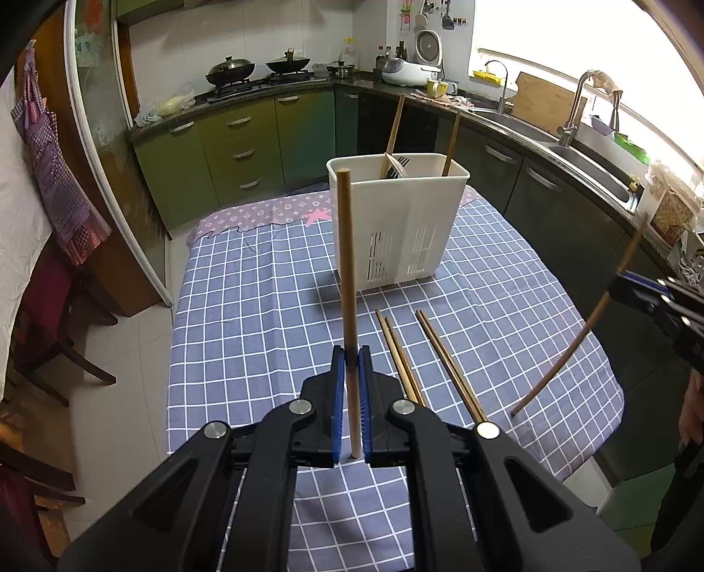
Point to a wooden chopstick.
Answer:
(346, 273)

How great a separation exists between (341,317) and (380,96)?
1262 millimetres

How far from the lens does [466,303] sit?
0.337 metres

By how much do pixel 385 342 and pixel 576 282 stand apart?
78.6 centimetres

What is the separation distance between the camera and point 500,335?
306mm

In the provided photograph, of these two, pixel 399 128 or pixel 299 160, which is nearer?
pixel 399 128

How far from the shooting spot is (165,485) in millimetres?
43

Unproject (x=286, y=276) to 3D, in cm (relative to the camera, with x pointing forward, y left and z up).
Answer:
(36.8, 8.7, 1.6)

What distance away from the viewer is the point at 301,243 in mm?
414

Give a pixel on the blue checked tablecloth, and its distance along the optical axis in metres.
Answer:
(264, 308), 0.332 metres

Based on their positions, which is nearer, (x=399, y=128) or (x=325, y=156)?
(x=399, y=128)

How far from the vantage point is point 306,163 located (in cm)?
172.5

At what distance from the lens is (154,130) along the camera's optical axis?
1.010 m

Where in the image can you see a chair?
[48,317]

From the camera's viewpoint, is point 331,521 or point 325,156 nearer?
point 331,521

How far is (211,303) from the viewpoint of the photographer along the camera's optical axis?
0.337 m

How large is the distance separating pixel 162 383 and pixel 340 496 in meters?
1.130

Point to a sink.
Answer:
(585, 163)

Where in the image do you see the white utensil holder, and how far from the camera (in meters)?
(396,220), 0.270 meters

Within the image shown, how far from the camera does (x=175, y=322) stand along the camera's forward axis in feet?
1.032

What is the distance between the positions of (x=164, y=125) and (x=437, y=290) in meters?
1.599

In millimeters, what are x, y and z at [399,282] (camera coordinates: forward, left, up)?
(359, -67, 8)
